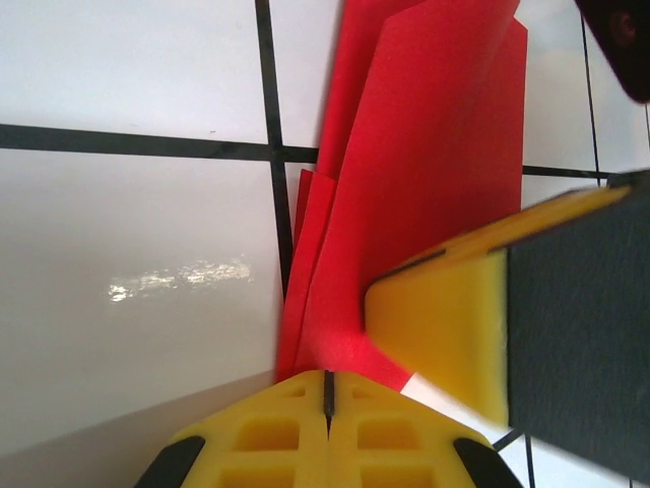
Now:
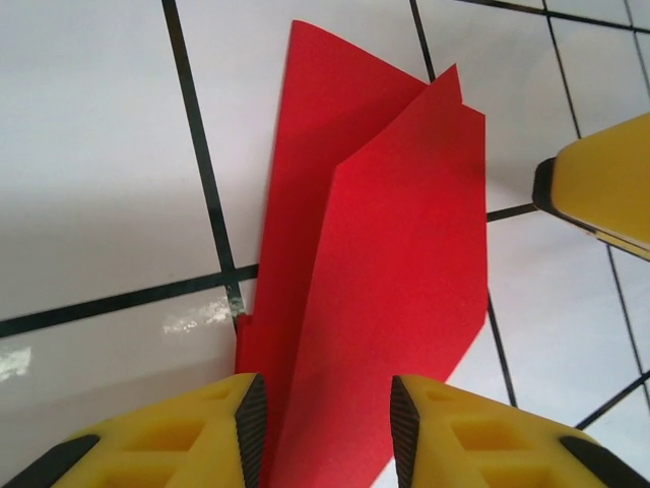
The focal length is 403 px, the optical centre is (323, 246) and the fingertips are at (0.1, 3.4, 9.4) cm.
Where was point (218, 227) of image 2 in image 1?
[270, 90]
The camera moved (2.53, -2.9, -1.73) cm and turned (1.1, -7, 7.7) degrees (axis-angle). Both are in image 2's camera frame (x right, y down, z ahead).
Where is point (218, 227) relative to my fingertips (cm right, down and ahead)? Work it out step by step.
Same point in image 1: (270, 90)
Lens distortion: small
Corrected for the turn = (270, 90) rotated by (-1.1, 7, -7.7) degrees = (300, 106)
Parallax in y = 106 − 227 = -121 px
Pixels from centre = 106 − 246 = -140 px
Depth = (focal length × move down − pixels from centre × move ahead) ÷ parallax = (403 × (-2.9) − (-140) × (-1.73)) ÷ (-121) = (-1168.7 − 242.2) ÷ (-121) = -1410.9 ÷ (-121) = 11.7 cm
Right of the camera = (x − centre x) × depth ÷ focal length = (218 − 323) × 11.7 ÷ 403 = -3.0 cm
Down from the camera = (y − centre y) × depth ÷ focal length = (227 − 246) × 11.7 ÷ 403 = -0.6 cm
Offset = (right, down, depth) − fingertips = (-3.0, -0.6, 11.7) − (0.1, 3.4, 9.4) = (-3.1, -4.0, 2.3) cm
Between the fingers? no
